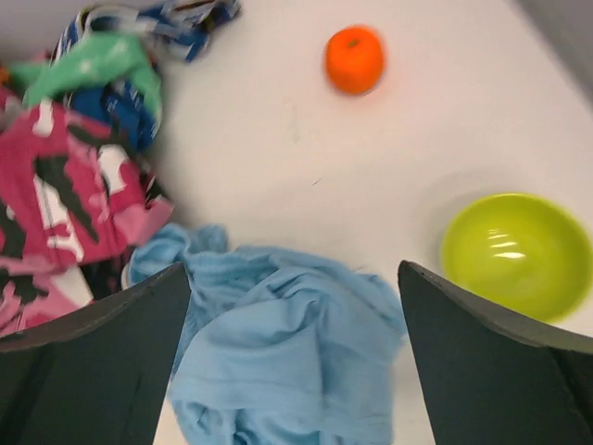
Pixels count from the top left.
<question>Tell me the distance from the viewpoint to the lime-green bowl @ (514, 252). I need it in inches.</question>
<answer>12.6 in</answer>
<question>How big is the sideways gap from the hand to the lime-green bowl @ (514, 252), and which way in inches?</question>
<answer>7.7 in right</answer>
